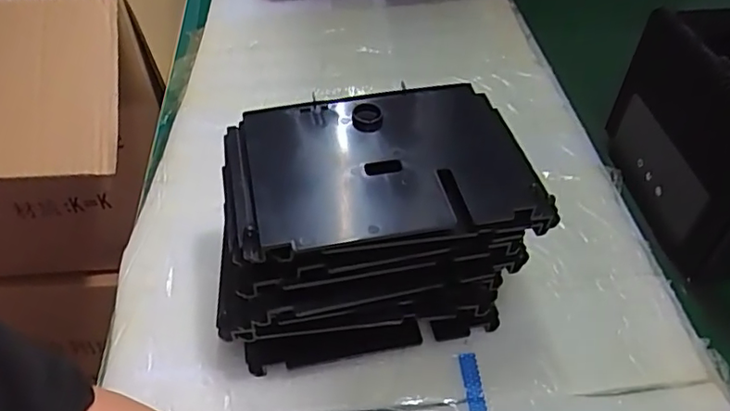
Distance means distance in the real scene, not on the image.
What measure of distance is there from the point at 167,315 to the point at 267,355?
0.100 m

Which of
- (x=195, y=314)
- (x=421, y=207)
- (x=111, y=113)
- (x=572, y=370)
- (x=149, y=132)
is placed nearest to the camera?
(x=421, y=207)

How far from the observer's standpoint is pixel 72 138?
56.3cm

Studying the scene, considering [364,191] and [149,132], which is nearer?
[364,191]

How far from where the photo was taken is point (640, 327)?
40.9cm

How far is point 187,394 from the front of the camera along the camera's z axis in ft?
1.263

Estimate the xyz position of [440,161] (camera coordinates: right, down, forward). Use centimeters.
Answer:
(4.7, -2.7, 35.7)

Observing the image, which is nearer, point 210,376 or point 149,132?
point 210,376

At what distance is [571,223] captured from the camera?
482mm

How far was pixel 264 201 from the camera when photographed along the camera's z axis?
336 mm

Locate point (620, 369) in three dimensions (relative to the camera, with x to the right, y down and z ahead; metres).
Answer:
(0.175, 0.113, 0.384)

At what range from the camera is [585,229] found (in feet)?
1.565

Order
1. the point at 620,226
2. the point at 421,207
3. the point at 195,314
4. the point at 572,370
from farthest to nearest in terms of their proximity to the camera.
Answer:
1. the point at 620,226
2. the point at 195,314
3. the point at 572,370
4. the point at 421,207

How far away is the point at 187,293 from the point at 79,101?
252 mm

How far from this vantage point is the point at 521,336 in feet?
1.335

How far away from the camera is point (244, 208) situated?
337mm

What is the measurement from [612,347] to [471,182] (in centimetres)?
16.5

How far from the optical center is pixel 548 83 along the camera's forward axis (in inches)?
24.34

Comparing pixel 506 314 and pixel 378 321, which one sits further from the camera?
pixel 506 314

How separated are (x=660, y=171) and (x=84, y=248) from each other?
721 millimetres

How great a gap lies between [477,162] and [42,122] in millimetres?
463

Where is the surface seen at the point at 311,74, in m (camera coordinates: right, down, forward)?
(-0.062, -0.150, 0.665)

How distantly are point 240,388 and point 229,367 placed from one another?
0.059 feet
